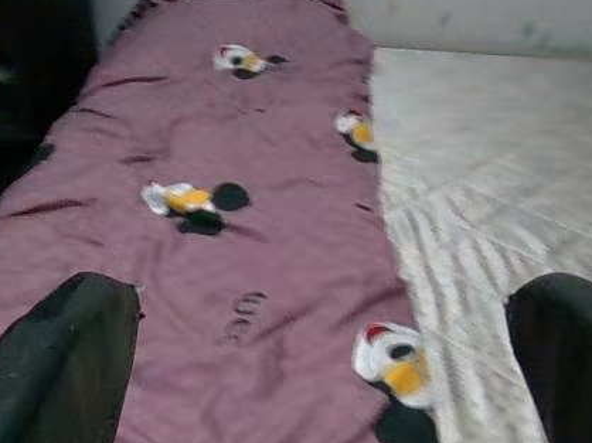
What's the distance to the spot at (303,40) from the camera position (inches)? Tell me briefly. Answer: Looking through the camera, the spot at (303,40) is about 45.2 in away.
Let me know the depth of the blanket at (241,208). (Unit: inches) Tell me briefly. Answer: The depth of the blanket at (241,208) is 28.2 in.
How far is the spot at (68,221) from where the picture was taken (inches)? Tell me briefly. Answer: From where the picture was taken, the spot at (68,221) is about 27.0 in away.
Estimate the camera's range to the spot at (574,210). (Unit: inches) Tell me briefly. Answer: The camera sees the spot at (574,210) at a depth of 31.1 in.
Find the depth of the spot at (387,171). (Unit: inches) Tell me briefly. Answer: From where the picture was taken, the spot at (387,171) is about 33.6 in away.
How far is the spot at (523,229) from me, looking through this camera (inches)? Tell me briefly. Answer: The spot at (523,229) sits 29.3 in from the camera.
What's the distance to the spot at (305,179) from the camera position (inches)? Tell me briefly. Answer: The spot at (305,179) appears at a camera distance of 30.8 in.
